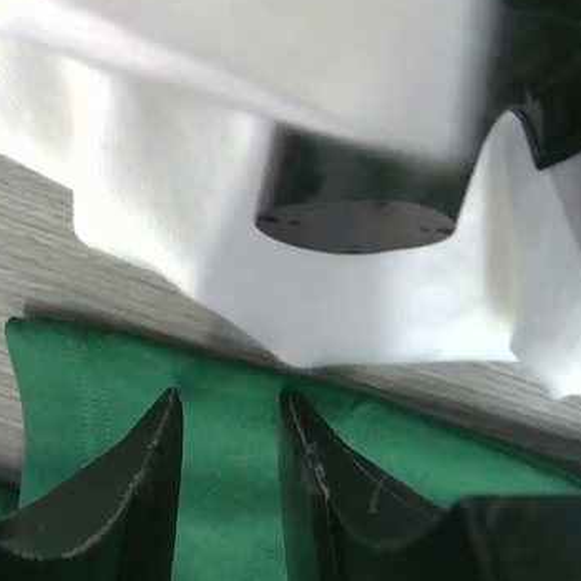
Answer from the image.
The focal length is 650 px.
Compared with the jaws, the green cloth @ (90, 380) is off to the left.
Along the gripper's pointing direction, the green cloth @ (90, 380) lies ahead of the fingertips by 0.9 centimetres.
